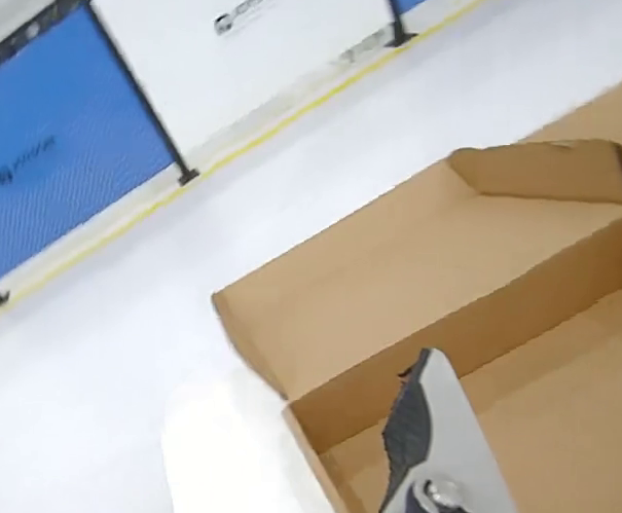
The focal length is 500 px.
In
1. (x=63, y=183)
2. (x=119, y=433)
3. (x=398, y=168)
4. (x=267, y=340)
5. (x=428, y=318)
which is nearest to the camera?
(x=428, y=318)

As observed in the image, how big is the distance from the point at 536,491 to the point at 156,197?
2964 mm

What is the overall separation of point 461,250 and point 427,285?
0.059m

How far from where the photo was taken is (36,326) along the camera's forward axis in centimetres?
235.2

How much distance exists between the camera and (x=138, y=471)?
1359mm

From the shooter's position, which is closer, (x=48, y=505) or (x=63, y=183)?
(x=48, y=505)

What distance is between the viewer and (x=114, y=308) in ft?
7.161

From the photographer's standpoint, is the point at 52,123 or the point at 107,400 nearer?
the point at 107,400

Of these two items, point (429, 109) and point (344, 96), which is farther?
point (344, 96)

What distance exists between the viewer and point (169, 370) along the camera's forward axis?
5.551 feet

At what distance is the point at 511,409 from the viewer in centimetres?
40.7

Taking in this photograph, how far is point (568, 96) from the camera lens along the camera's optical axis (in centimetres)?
209.1

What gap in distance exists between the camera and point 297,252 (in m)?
0.616

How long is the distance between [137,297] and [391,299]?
191.4 centimetres

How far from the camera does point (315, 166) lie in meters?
2.496

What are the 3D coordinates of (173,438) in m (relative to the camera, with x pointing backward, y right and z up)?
(-0.493, -0.139, -0.192)

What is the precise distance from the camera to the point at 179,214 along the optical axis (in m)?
2.712

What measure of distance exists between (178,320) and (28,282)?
1.609 m

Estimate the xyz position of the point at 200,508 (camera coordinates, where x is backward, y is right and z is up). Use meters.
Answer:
(-0.412, -0.091, -0.225)

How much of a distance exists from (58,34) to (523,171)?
2675 millimetres

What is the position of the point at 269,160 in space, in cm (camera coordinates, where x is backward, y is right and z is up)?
(-276.5, -22.0, 50.8)

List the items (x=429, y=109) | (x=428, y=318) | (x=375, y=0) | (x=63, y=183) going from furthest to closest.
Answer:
1. (x=375, y=0)
2. (x=63, y=183)
3. (x=429, y=109)
4. (x=428, y=318)

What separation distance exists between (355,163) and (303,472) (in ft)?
6.629
